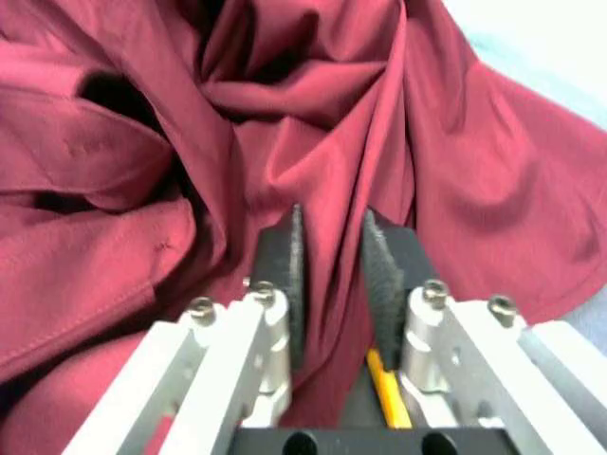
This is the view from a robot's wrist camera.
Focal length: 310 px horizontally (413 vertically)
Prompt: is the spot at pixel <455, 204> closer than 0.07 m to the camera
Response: no

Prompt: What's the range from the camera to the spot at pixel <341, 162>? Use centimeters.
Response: 12.5 cm

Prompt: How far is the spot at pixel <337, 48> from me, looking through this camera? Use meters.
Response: 0.158 m

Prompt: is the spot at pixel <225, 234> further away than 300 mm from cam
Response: no

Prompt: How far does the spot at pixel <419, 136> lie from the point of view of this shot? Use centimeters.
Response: 16.6 cm

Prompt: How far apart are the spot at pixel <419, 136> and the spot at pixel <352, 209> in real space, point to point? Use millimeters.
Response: 69 mm

